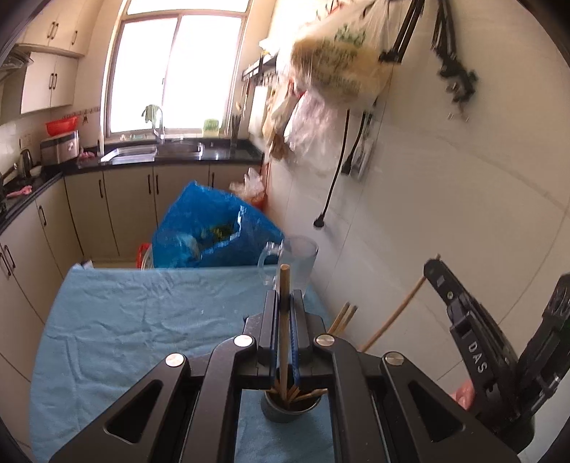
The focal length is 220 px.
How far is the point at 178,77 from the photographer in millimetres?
1367

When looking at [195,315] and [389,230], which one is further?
[389,230]

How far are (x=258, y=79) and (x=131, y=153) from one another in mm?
1065

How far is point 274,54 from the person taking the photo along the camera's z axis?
774 mm

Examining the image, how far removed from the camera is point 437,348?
0.32m

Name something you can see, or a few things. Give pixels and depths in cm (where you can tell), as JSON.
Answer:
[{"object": "wooden chopstick", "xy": [283, 323]}, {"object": "dark holder cup", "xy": [290, 408], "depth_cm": 23.7}, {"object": "white tiled wall", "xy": [449, 196], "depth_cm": 31.6}, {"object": "blue bag", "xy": [210, 232], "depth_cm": 81.4}, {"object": "blue cloth", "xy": [142, 323], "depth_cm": 37.0}, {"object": "clear glass mug", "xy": [295, 265]}]

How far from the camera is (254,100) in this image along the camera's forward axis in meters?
1.44

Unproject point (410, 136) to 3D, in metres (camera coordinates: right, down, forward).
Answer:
(0.264, -0.202, 0.386)

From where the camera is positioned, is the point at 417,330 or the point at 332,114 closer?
the point at 417,330

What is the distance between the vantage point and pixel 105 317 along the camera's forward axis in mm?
343

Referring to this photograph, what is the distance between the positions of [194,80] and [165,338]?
1.90 meters

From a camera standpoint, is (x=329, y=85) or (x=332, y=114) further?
(x=332, y=114)

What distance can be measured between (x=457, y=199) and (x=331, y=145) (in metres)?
0.40

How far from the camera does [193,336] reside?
1.256 ft

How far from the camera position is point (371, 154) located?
505mm

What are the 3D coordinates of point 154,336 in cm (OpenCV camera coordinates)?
(-26.3, 20.8, 35.4)

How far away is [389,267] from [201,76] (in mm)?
1926

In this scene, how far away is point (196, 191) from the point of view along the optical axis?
2.347ft
